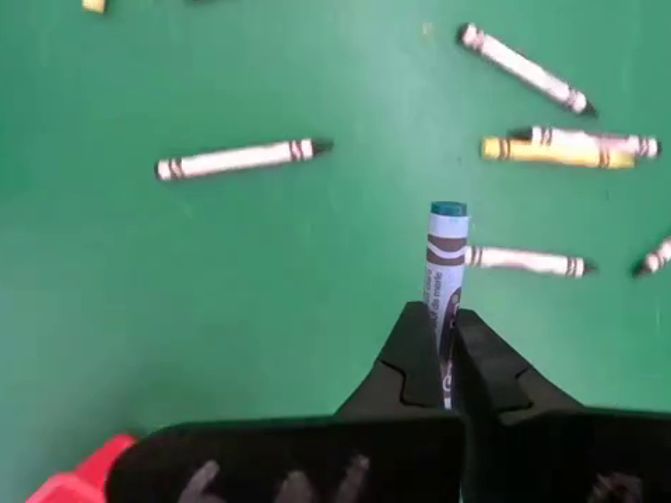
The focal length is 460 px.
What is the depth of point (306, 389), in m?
0.257
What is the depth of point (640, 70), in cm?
24.8
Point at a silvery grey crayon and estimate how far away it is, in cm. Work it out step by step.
Location: (213, 162)
Opposite edges: (155, 171), (332, 145)
Span in the image = sqrt((332 - 155)**2 + (171 - 145)**2) = 179 px
Real span ~ 9.0 cm
Depth = focal length * real span / span in the image = 460 * 9.0 / 179 = 23.1 cm
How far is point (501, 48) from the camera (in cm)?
23.8
